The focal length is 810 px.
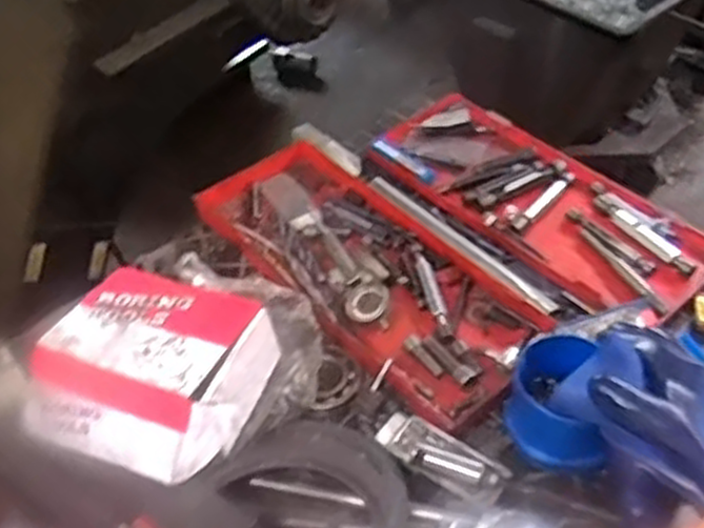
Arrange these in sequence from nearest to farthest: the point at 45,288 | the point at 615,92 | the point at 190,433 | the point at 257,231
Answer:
the point at 190,433
the point at 257,231
the point at 45,288
the point at 615,92

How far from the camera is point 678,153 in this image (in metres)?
1.93

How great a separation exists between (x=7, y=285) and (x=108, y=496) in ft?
1.78

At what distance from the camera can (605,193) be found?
32.91 inches

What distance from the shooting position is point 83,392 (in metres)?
0.59

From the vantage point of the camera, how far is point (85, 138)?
990 millimetres

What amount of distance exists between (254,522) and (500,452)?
212mm

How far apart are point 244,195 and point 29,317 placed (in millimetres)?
364

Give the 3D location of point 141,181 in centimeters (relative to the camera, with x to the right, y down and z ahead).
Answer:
(-46.2, -18.2, 178.9)

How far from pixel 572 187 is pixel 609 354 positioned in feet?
0.94

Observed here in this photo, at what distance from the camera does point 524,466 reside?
0.66 m

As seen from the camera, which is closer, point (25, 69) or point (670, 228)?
point (670, 228)

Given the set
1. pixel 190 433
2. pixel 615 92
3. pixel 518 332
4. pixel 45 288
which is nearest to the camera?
pixel 190 433

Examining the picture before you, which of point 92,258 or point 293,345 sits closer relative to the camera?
point 293,345

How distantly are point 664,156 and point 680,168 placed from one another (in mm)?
49

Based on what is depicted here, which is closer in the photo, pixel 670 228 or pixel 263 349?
pixel 263 349

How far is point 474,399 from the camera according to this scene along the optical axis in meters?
0.69

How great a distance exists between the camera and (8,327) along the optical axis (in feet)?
3.37

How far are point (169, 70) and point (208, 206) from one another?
1487mm

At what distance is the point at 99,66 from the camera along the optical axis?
94.7cm

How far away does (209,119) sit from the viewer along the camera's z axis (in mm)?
2335

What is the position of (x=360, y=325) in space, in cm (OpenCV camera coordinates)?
(0.8, 5.8, 75.5)

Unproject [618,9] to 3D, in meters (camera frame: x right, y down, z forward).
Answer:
(0.582, -0.556, 1.740)
